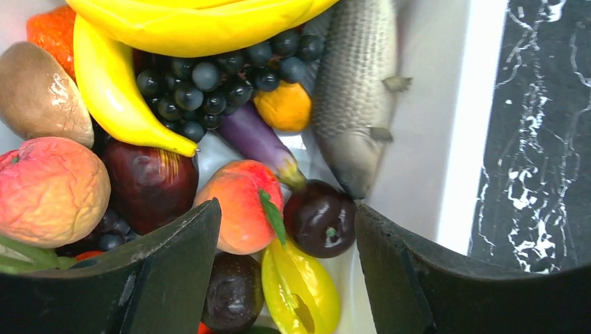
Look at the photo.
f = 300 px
| fingertips → the banana near (122, 114) (millimetres) | 124 |
| the peach near (54, 177) forward distance from tips along the approach axis (millimetres) | 17 |
| TCP lateral offset to the peach near (54, 177) (millimetres; use signs: + is right) | -124 |
